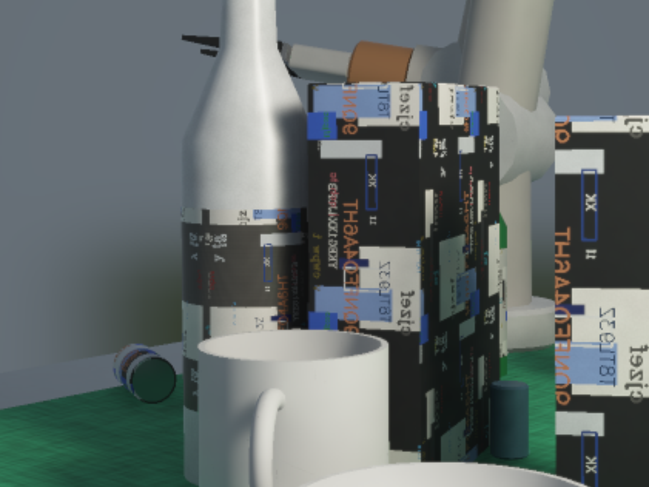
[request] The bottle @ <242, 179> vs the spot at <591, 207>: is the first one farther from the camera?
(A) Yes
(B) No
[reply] (A) Yes
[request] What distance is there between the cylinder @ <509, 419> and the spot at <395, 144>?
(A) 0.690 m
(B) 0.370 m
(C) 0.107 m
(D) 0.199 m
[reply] (D) 0.199 m
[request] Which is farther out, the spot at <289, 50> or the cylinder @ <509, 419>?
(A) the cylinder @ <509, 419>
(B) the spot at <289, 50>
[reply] (B) the spot at <289, 50>
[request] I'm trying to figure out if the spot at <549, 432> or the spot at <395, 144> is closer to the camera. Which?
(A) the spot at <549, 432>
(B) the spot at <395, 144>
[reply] (B) the spot at <395, 144>
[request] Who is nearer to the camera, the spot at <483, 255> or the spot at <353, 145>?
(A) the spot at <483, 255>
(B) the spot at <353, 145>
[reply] (B) the spot at <353, 145>
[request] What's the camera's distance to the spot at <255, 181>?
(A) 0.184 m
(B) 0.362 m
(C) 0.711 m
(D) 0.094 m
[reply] (C) 0.711 m
